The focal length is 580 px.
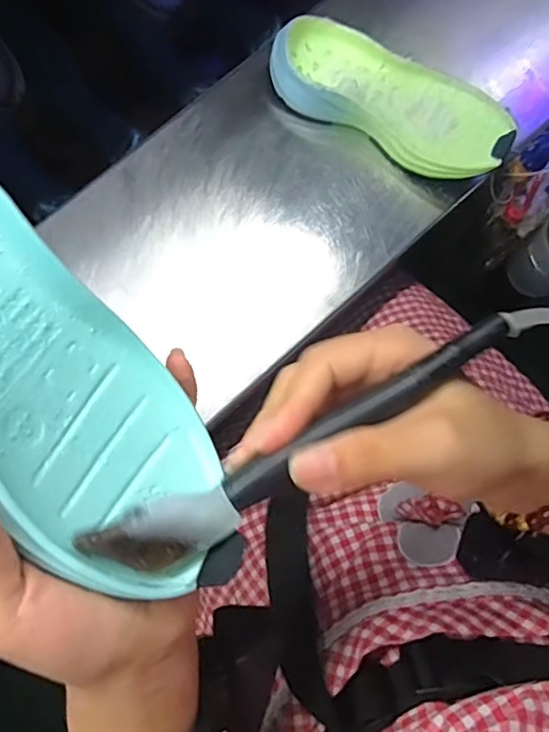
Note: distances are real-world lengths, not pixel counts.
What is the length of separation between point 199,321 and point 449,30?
1.289 feet

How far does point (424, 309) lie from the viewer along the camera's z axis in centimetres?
59.2

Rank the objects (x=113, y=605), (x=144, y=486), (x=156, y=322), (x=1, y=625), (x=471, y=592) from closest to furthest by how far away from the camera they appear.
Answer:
(x=1, y=625) → (x=113, y=605) → (x=144, y=486) → (x=471, y=592) → (x=156, y=322)

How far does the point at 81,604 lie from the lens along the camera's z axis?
0.645ft

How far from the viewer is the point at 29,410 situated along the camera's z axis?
0.20 m

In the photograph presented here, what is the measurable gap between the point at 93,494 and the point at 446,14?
0.60m

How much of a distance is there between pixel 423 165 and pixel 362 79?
10.0 centimetres

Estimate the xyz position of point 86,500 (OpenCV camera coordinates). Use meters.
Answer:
(-0.068, 0.049, 0.210)

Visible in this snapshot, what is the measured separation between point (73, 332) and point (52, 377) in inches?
0.76

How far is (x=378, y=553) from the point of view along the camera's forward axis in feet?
1.29

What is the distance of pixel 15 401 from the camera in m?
0.20

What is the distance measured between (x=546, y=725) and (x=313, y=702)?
0.414ft

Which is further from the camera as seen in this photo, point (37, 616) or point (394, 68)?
point (394, 68)

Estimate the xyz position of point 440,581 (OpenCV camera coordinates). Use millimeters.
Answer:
(105, 136, 368)

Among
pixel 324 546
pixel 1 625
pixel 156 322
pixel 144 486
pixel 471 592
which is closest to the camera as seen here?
pixel 1 625

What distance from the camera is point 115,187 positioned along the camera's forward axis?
0.53 metres

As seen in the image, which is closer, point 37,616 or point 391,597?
point 37,616

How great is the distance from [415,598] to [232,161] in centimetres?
40.2

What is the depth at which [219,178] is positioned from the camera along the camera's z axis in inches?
21.14

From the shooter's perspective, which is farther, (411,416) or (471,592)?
(471,592)

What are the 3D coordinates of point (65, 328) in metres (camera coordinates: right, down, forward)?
(-0.078, -0.014, 0.218)

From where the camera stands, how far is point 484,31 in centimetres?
59.7

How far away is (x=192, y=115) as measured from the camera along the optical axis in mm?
546
